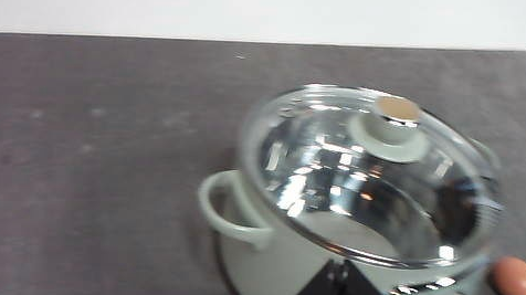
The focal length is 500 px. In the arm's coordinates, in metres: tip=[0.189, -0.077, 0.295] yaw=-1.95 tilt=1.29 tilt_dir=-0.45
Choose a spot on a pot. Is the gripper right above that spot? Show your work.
Pot: pixel (297, 269)
Spot straight below the gripper: below the picture
Offset right in the picture: about 0.011 m
Offset up in the picture: about 0.159 m
Picture right, in the arm's axes = (cos(yaw), sin(yaw)) = (cos(-1.95), sin(-1.95)) = (-0.370, -0.929)
Picture up, in the arm's axes = (-sin(yaw), cos(yaw)) = (0.929, -0.370)
Move = offset right * picture right + offset up * picture up = 0.011 * (-0.370, -0.929) + 0.159 * (0.929, -0.370) = (0.144, -0.069) m
New position = tip + move = (0.189, -0.077) + (0.144, -0.069) = (0.333, -0.146) m
Distance to move = sqrt(0.144^2 + (-0.069)^2) = 0.160 m
Lined up (within 0.02 m)? 0.160 >= 0.02, so no
